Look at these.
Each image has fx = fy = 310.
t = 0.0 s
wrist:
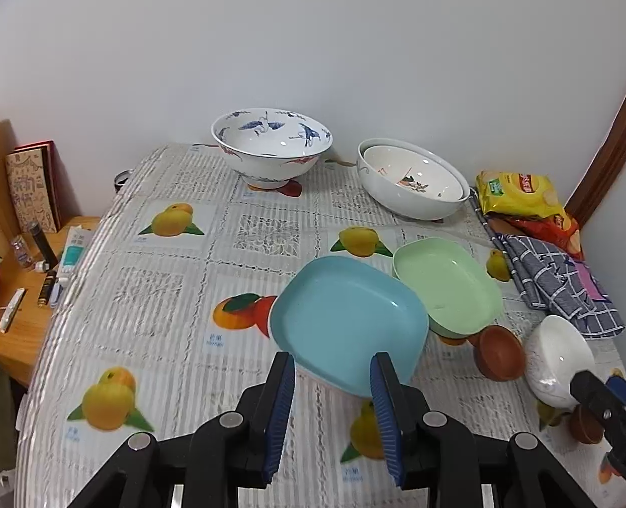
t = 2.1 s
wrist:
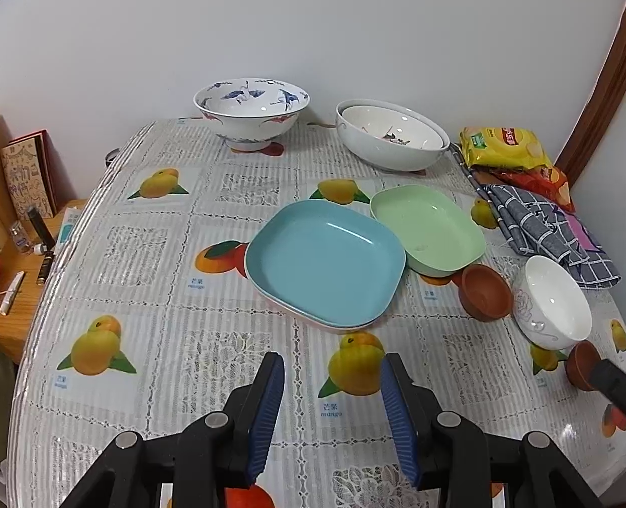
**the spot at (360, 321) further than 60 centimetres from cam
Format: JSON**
{"result": false}

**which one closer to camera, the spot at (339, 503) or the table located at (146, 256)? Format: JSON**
{"result": "spot at (339, 503)"}

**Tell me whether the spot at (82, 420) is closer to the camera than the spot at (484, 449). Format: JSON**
{"result": false}

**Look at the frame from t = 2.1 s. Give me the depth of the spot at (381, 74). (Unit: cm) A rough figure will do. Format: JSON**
{"result_cm": 50}

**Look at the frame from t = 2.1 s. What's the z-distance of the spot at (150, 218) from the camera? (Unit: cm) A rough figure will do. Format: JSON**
{"result_cm": 34}

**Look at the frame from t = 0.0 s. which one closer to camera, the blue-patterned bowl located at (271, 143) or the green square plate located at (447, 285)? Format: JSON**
{"result": "green square plate"}

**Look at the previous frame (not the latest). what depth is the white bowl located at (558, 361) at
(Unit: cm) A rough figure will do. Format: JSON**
{"result_cm": 29}

